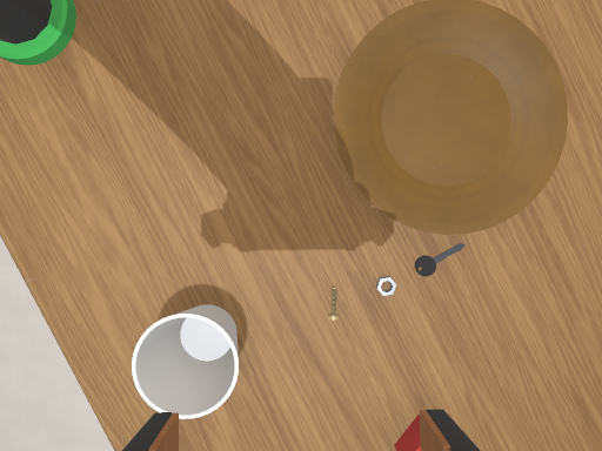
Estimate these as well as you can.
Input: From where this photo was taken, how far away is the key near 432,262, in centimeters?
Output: 43.4
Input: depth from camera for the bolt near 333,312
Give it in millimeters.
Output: 430
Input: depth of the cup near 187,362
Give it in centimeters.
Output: 41.7
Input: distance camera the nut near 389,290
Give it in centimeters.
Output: 43.1
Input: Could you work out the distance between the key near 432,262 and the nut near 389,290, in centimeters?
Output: 4.9
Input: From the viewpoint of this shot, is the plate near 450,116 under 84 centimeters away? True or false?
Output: true
